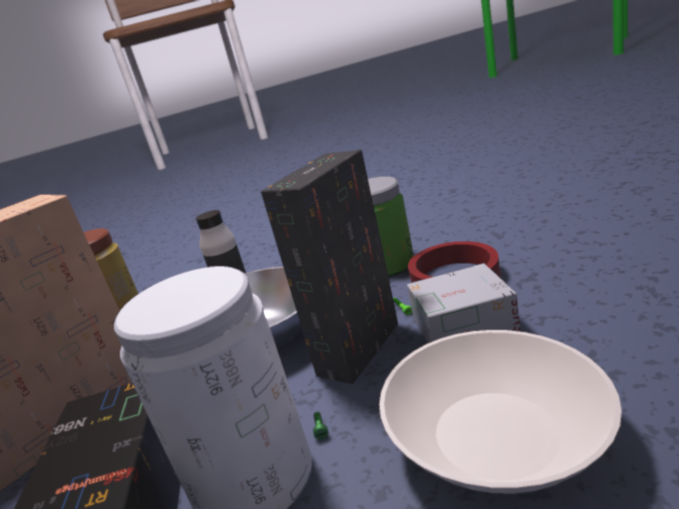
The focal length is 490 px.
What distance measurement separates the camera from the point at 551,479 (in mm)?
257

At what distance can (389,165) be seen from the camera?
1.030 metres

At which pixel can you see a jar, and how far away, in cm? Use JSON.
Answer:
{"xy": [215, 390], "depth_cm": 26.3}

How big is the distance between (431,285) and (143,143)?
2.555 m

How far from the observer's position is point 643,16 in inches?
94.04

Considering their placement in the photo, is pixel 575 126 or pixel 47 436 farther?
pixel 575 126

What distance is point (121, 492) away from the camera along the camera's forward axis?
26.8cm

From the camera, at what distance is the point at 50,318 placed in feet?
1.322

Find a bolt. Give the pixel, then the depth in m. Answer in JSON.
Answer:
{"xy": [319, 427], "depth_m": 0.360}

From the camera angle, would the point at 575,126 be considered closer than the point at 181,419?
No

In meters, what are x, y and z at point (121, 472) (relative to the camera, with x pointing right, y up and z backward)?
(-0.128, -0.128, -0.282)

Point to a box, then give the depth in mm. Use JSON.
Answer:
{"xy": [463, 303], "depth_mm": 417}

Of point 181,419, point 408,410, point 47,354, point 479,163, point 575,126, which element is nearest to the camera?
point 181,419

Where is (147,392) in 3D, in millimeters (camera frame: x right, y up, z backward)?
(-106, -76, -266)

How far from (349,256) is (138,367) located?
19.3 centimetres

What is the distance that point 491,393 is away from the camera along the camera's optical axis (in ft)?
1.202

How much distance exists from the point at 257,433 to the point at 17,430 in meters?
0.245

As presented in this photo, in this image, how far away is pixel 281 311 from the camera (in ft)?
1.778

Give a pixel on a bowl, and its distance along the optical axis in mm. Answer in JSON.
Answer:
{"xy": [500, 410], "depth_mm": 350}

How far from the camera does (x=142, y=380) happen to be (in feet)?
0.858

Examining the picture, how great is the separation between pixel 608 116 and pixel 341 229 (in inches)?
32.18
